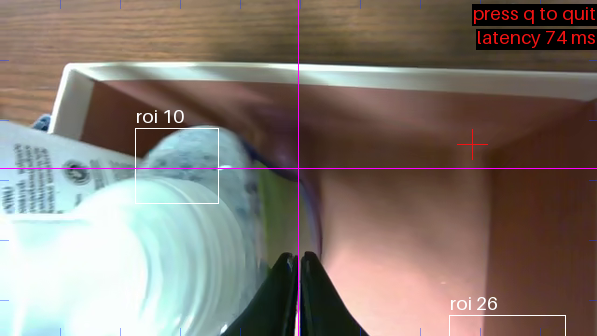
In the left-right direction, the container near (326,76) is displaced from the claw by 1.0 cm to the right.
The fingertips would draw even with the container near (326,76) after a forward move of 3.2 cm.
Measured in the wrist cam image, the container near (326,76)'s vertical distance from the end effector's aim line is 5.7 cm up.
